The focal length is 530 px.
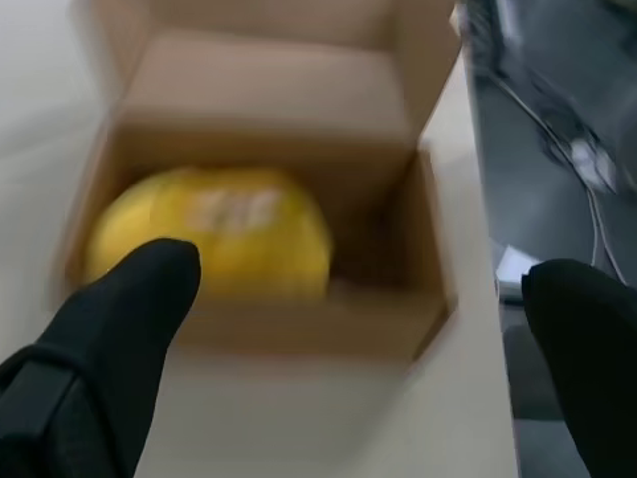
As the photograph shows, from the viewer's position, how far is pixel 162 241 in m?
0.104

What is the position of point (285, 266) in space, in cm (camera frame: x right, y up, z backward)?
(-1.3, -1.1, -20.9)

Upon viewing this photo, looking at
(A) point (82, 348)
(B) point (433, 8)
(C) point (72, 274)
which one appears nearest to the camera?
(A) point (82, 348)

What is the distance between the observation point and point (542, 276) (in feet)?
0.323

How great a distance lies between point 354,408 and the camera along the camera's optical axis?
0.719ft

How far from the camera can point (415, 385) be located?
22.9cm

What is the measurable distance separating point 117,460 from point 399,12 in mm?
284

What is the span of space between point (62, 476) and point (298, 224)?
165 mm

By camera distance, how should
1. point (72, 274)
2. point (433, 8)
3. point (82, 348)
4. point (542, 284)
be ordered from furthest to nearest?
point (433, 8)
point (72, 274)
point (542, 284)
point (82, 348)

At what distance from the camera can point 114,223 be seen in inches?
8.17

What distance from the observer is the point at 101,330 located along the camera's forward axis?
0.223 feet

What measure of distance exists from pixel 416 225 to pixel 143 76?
15.2 centimetres

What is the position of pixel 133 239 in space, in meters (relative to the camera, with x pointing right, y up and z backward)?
(-0.072, 0.000, -0.202)

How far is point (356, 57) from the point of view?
0.298 meters

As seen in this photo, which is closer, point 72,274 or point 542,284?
point 542,284

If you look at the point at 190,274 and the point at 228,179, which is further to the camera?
the point at 228,179

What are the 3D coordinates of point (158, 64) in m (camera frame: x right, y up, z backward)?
(-0.082, 0.089, -0.267)

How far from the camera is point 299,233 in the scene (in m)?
0.218

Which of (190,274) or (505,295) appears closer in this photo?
(190,274)

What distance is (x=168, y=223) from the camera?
0.207m

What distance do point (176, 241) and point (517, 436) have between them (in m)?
0.184

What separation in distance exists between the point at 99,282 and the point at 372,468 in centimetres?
15.8

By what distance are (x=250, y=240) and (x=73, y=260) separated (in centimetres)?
6.7
